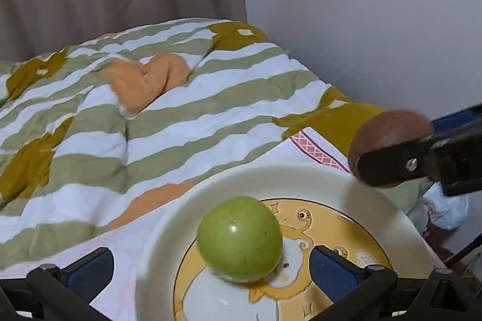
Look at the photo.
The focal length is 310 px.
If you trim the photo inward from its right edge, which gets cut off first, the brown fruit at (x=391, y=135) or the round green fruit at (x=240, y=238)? the brown fruit
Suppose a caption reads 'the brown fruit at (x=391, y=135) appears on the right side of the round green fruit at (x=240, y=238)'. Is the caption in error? no
